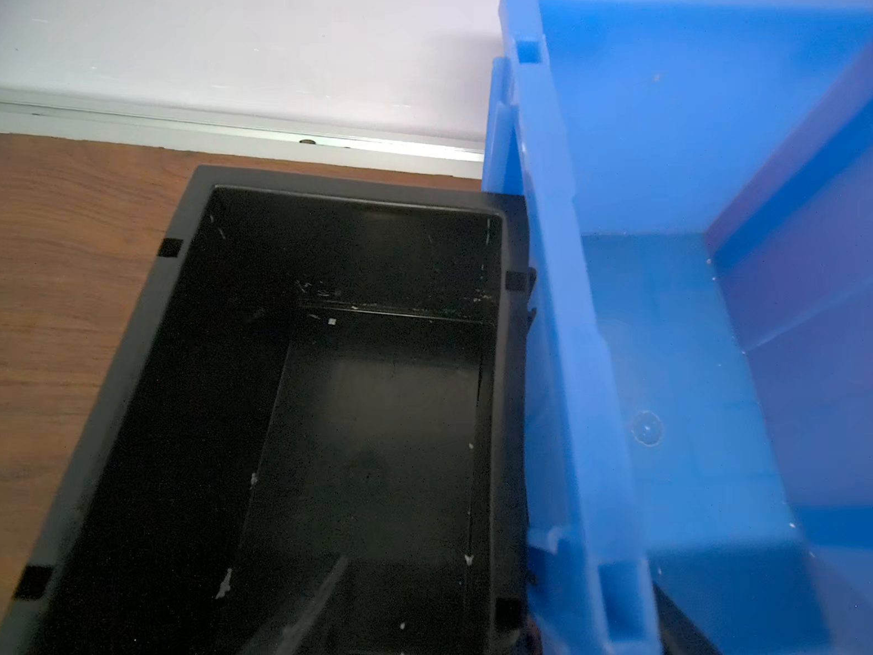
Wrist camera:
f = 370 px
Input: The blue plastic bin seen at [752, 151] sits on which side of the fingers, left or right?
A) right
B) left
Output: A) right
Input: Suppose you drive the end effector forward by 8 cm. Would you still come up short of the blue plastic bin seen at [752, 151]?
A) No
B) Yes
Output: B) Yes
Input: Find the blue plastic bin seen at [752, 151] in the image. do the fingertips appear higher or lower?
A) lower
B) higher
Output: A) lower
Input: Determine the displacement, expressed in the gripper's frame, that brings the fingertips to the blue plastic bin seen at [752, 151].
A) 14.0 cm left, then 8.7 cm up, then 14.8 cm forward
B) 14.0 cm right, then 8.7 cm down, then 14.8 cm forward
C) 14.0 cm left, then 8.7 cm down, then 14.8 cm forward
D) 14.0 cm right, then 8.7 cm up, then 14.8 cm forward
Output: D) 14.0 cm right, then 8.7 cm up, then 14.8 cm forward
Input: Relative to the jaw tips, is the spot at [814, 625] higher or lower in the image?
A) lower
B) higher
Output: A) lower
